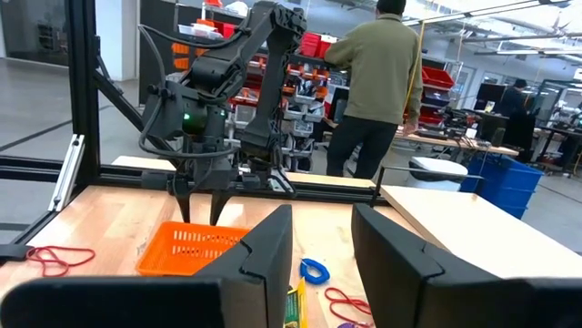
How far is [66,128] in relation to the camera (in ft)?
9.813

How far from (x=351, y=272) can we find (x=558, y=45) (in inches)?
231.47

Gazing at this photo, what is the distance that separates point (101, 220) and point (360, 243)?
0.548m

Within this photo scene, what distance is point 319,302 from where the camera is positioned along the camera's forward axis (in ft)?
1.383

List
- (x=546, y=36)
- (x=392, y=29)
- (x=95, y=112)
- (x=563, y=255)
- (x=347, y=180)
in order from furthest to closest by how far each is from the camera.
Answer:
1. (x=546, y=36)
2. (x=392, y=29)
3. (x=347, y=180)
4. (x=95, y=112)
5. (x=563, y=255)

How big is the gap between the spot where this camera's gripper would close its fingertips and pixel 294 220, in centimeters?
53.3

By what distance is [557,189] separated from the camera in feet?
13.285

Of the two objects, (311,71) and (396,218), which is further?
(311,71)

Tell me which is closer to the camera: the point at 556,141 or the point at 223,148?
the point at 223,148

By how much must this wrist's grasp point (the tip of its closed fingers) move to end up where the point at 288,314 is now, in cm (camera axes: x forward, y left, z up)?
(19.8, 1.5, -13.9)

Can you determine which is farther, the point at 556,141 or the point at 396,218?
the point at 556,141

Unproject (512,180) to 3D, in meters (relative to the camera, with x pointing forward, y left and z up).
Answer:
(2.807, -2.123, -0.156)

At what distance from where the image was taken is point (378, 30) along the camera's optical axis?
5.192 ft

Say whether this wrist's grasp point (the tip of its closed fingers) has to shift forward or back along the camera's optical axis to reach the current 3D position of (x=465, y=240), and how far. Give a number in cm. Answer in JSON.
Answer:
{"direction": "forward", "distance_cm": 25.2}

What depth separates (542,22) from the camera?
13.847ft

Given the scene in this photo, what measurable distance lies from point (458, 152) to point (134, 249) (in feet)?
9.904

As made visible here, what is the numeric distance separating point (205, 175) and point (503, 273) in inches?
14.68

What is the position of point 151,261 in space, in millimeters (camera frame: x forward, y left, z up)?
(379, 183, -125)

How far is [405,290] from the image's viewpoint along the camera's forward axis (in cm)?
6.5

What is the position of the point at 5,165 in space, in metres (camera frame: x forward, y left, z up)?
(0.587, 0.580, -0.001)

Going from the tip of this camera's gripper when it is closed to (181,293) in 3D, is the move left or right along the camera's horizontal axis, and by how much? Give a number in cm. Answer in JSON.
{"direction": "left", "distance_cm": 2.4}

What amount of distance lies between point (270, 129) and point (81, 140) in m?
0.374

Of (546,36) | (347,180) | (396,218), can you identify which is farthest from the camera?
(546,36)

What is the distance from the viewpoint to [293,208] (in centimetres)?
68.2

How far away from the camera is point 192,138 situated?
0.431 meters

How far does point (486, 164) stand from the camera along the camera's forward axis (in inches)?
114.16

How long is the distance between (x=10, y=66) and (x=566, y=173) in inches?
352.77
